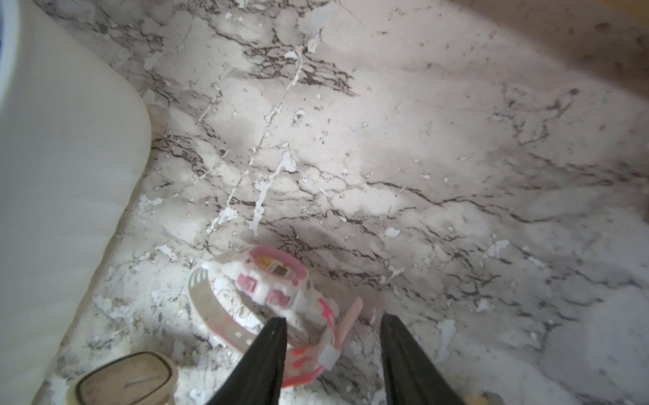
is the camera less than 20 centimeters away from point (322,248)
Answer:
yes
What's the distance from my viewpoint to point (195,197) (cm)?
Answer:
12
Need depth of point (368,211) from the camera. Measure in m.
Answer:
0.11
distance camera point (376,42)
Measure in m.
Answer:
0.13
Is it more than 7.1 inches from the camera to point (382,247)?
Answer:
no
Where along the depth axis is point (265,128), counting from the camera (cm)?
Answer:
13
